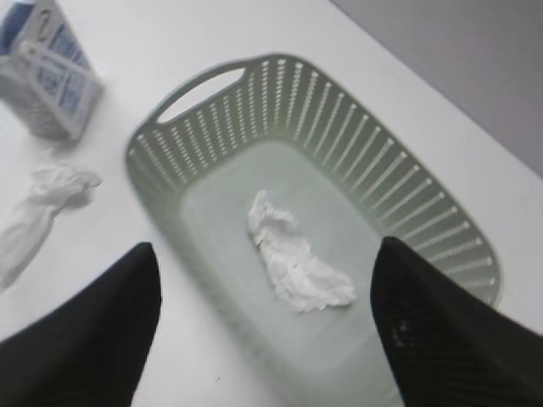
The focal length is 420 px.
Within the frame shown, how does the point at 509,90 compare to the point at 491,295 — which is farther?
the point at 509,90

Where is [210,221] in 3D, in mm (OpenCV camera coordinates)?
(-47, 25, 313)

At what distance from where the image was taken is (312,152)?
33.0 cm

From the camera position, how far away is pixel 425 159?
347 mm

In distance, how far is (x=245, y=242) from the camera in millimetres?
309

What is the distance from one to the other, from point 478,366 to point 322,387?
23.5 centimetres

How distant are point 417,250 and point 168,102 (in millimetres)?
195

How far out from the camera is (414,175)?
10.16 inches

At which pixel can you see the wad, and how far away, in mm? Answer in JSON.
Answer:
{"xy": [293, 259], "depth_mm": 294}

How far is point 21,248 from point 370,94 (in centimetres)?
29.6

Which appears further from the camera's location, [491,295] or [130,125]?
[130,125]

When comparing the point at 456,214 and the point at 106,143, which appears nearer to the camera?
the point at 456,214

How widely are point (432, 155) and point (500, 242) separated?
0.085 metres

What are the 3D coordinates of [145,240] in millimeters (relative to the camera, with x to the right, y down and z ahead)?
(-93, 38, 305)

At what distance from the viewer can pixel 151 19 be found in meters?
0.377

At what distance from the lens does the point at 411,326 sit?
3.74 inches

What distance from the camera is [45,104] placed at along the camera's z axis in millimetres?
272

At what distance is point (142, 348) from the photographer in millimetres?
105
